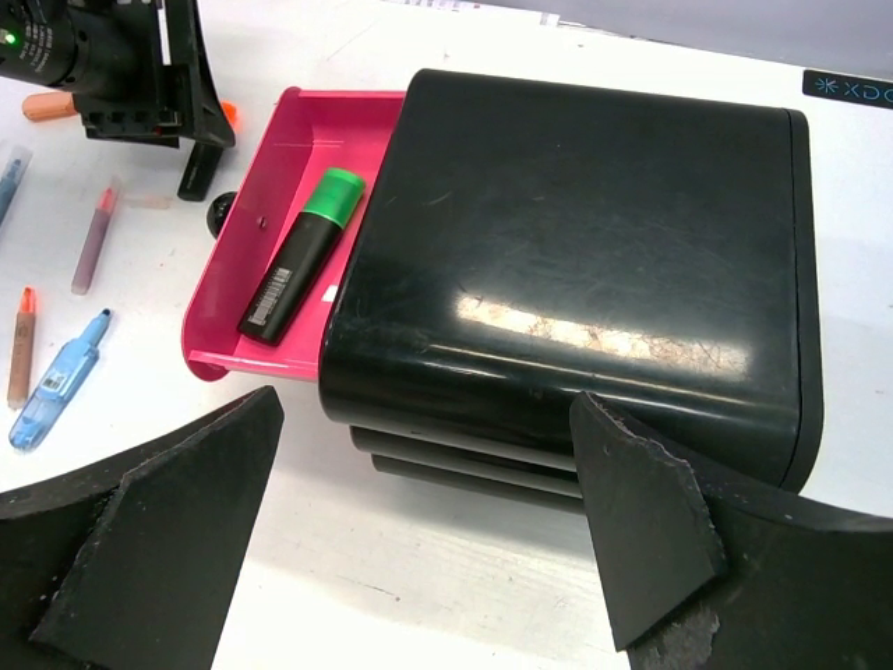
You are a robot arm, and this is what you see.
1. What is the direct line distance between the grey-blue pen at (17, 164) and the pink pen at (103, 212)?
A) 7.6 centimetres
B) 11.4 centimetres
B) 11.4 centimetres
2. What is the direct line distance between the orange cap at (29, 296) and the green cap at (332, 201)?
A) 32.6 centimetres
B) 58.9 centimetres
A) 32.6 centimetres
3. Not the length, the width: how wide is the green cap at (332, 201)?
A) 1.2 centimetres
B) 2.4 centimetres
B) 2.4 centimetres
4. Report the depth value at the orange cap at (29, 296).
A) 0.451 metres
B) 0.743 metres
A) 0.451 metres
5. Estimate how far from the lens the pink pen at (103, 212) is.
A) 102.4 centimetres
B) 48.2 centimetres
B) 48.2 centimetres
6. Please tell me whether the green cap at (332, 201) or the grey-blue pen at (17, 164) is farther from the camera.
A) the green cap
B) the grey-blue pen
B) the grey-blue pen
